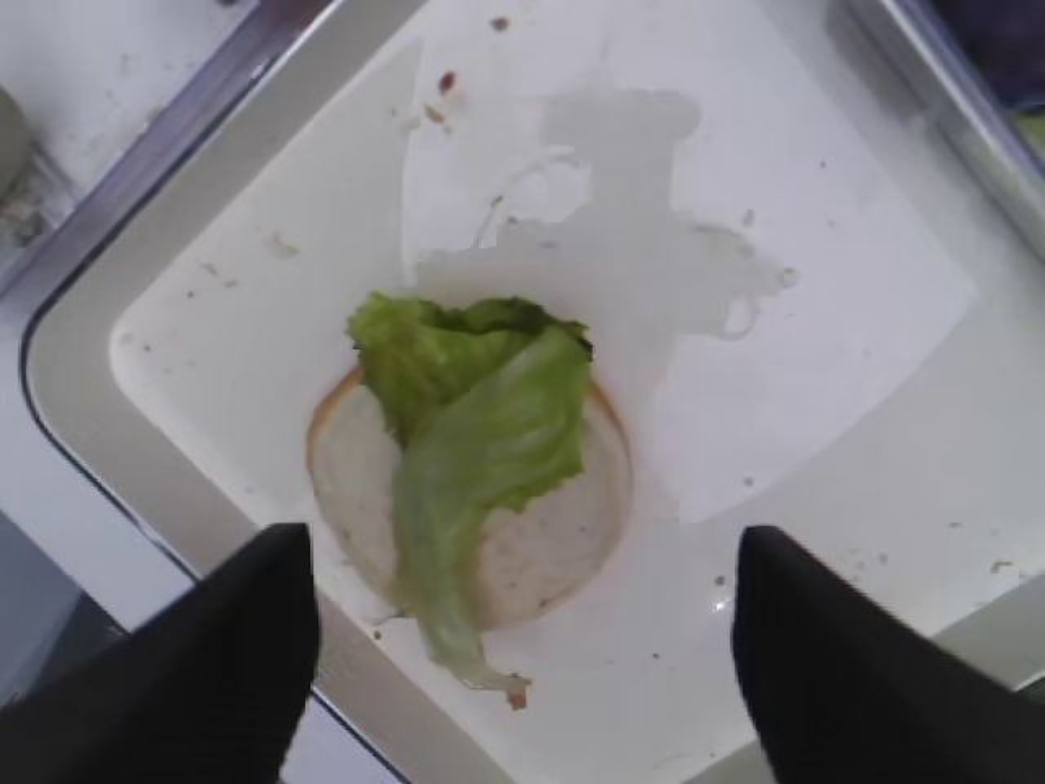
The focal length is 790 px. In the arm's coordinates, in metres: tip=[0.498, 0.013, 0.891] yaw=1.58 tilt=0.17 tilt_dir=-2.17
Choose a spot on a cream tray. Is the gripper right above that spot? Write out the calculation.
Cream tray: pixel (180, 474)
Where the gripper would land: (568, 413)
Gap right in the picture ~ -0.122 m
Gap up in the picture ~ -0.038 m
Picture right, in the arm's axes = (cos(yaw), sin(yaw)) = (cos(1.58), sin(1.58)) = (-0.009, 1.000)
Picture up, in the arm's axes = (-sin(yaw), cos(yaw)) = (-1.000, -0.009)
Move = gap right * picture right + gap up * picture up = -0.122 * (-0.009, 1.000) + (-0.038) * (-1.000, -0.009) = (0.039, -0.122) m
Target = tip + move = (0.498, 0.013) + (0.039, -0.122) = (0.537, -0.109) m
Distance to move = sqrt(0.039**2 + (-0.122)**2) = 0.128 m
Lined up (within 0.02 m)? 0.128 >= 0.02, so no
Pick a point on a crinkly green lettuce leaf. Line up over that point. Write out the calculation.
Crinkly green lettuce leaf: pixel (480, 435)
Where the gripper would land: (568, 413)
Gap right in the picture ~ -0.021 m
Gap up in the picture ~ -0.005 m
Picture right, in the arm's axes = (cos(yaw), sin(yaw)) = (cos(1.58), sin(1.58)) = (-0.009, 1.000)
Picture up, in the arm's axes = (-sin(yaw), cos(yaw)) = (-1.000, -0.009)
Move = gap right * picture right + gap up * picture up = -0.021 * (-0.009, 1.000) + (-0.005) * (-1.000, -0.009) = (0.005, -0.021) m
Target = tip + move = (0.498, 0.013) + (0.005, -0.021) = (0.503, -0.008) m
Distance to move = sqrt(0.005**2 + (-0.021)**2) = 0.022 m
Lined up to begin with (within 0.02 m)? 0.022 >= 0.02, so no
